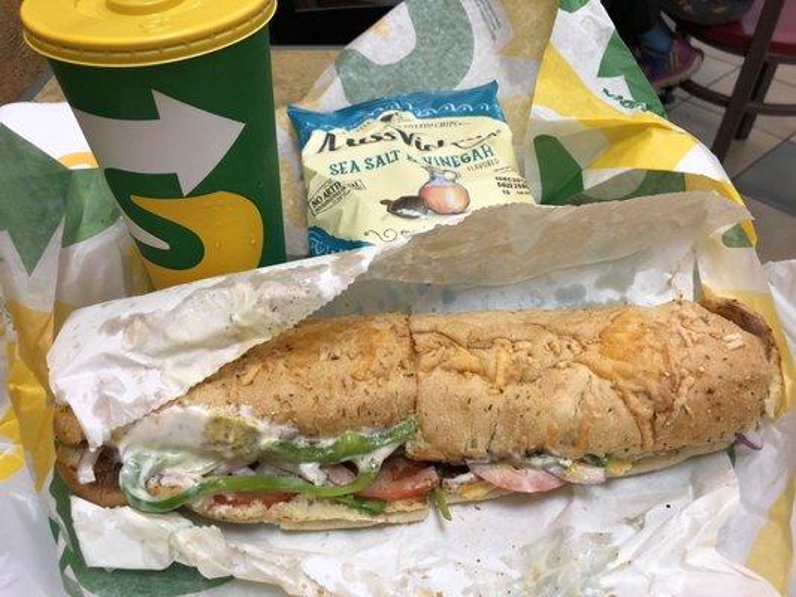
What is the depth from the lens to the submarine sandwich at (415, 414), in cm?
28.7
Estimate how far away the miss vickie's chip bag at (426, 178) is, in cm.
35.9
